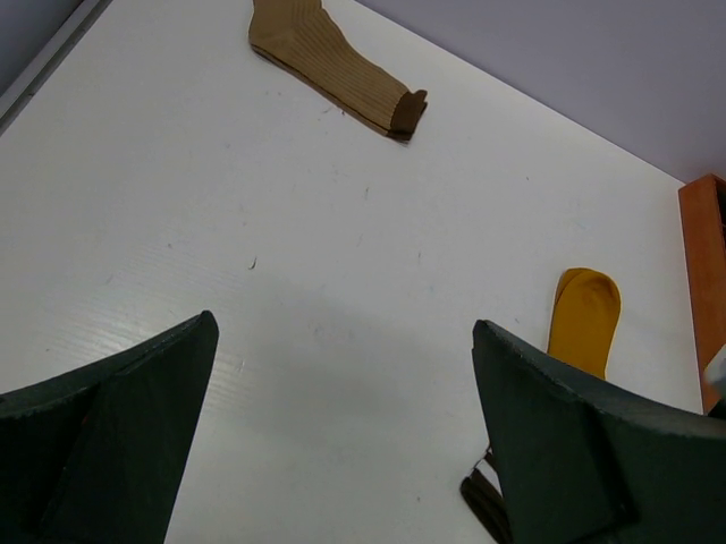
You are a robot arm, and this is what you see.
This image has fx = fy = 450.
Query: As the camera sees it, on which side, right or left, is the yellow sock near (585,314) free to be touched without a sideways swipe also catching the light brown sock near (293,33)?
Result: Right
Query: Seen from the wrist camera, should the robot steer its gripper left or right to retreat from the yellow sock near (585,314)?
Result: Left
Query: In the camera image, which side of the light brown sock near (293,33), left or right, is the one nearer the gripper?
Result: Right
